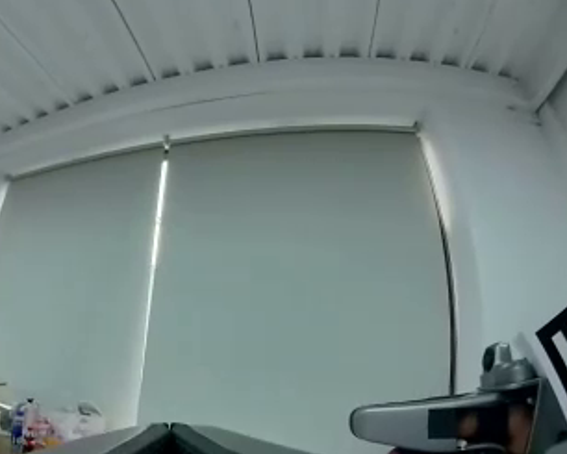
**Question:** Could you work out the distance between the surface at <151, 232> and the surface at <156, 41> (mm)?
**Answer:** 1232 mm

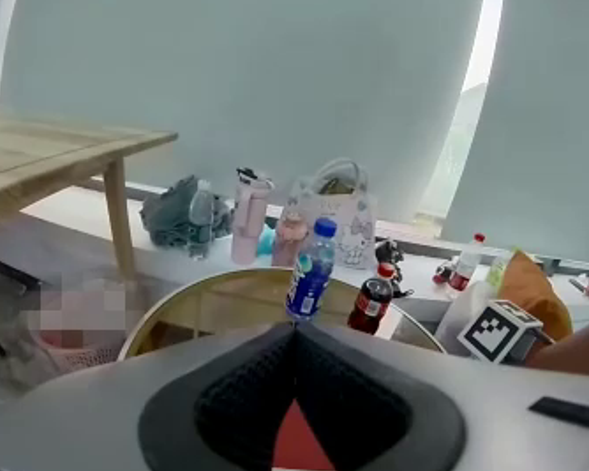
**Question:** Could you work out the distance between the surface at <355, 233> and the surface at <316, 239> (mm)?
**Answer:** 386 mm

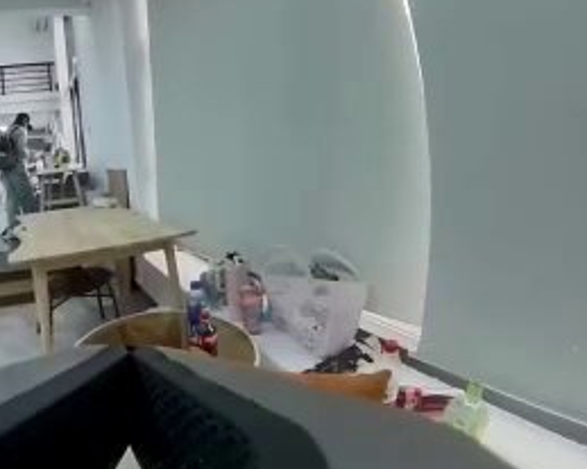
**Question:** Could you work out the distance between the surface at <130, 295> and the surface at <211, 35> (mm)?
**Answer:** 1974 mm

